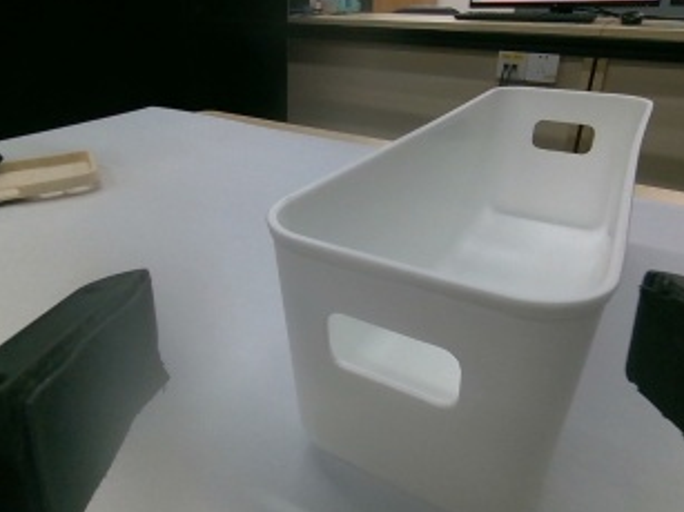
(1) Could you figure out which of the point at (306, 404) and the point at (170, 212) is farther away?
Solution: That's the point at (170, 212).
(2) How much distance separates the camera from the point at (141, 116)?
Solution: Maybe 672 millimeters.
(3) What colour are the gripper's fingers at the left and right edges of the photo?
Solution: The gripper's fingers are a very dark grey-green, almost black.
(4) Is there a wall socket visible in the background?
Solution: Yes, there is
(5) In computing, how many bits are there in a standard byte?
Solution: Eight bits
(6) The point at (582, 430) is how far from the camera?
Solution: The depth is 201 millimeters.
(7) Guess how far the empty white bin at (377, 310) is from the lens.
Solution: About 130 millimeters from the camera.
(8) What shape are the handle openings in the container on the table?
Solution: Rounded rectangles
